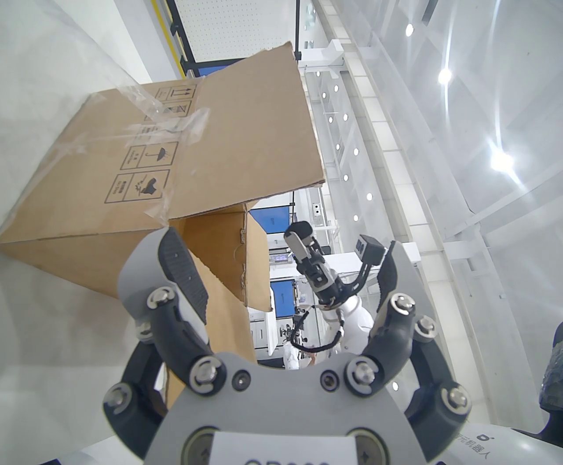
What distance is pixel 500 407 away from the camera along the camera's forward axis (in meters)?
5.01

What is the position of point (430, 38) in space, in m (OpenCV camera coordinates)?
(4.294, -5.804, 5.730)

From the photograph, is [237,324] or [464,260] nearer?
[237,324]

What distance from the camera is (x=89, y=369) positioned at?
23.0 centimetres

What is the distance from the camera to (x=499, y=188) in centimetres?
488.7

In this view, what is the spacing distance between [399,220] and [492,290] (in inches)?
125.46

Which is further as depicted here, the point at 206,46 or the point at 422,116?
the point at 422,116

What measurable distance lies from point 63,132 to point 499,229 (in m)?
7.62

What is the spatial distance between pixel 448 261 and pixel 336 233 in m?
3.73

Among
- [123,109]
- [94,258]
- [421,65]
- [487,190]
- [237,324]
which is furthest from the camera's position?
[421,65]

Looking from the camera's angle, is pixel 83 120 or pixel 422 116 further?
pixel 422 116

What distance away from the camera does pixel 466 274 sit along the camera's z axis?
6.11 meters

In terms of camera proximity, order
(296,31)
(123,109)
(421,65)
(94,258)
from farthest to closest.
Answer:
1. (421,65)
2. (296,31)
3. (123,109)
4. (94,258)

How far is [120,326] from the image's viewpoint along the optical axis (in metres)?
0.29

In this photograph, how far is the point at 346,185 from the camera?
8654mm

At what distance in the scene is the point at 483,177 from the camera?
16.942 ft

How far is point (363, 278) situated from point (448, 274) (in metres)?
7.61

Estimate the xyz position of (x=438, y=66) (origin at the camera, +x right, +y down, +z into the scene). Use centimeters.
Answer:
(441.7, -487.1, 571.5)

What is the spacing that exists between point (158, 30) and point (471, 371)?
29.789ft

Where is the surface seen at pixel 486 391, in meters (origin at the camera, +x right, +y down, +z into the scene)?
(5.592, 4.481, 5.248)

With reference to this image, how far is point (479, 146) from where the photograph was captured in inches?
202.09

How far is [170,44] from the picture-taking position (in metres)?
1.68

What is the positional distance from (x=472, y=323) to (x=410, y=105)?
7.03 meters
